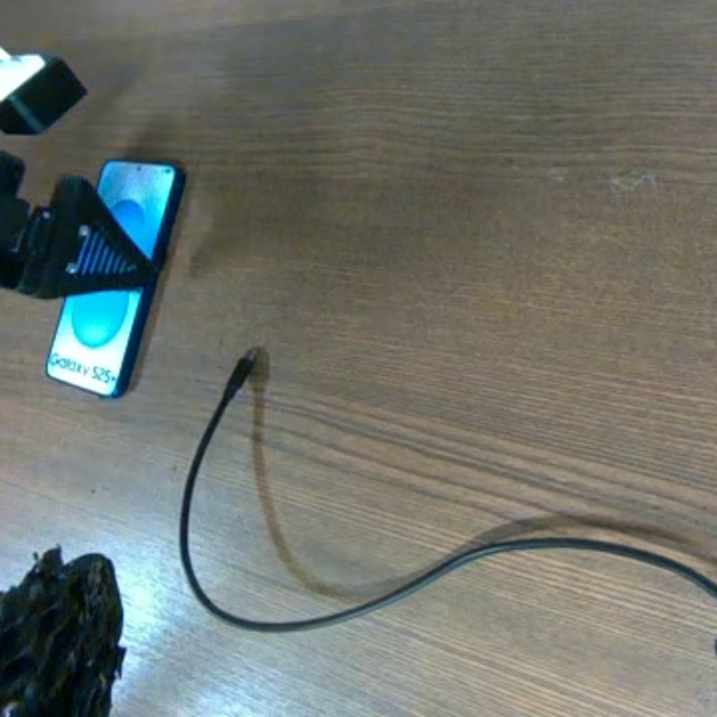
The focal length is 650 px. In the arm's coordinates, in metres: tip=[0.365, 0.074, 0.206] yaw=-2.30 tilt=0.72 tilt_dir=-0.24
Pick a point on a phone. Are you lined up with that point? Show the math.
Phone: pixel (92, 357)
Spot straight below the gripper: (618, 519)
Offset right in the picture: about -0.334 m
Offset up in the picture: about 0.095 m
Picture right, in the arm's axes = (cos(yaw), sin(yaw)) = (cos(-2.30), sin(-2.30)) = (-0.666, -0.746)
Picture up, in the arm's axes = (-sin(yaw), cos(yaw)) = (0.746, -0.666)
Move = offset right * picture right + offset up * picture up = -0.334 * (-0.666, -0.746) + 0.095 * (0.746, -0.666) = (0.293, 0.186) m
Target = tip + move = (0.365, 0.074) + (0.293, 0.186) = (0.658, 0.260) m
Length of the move = sqrt(0.293^2 + 0.186^2) = 0.347 m
Lined up (within 0.02 m)? 0.347 >= 0.02, so no
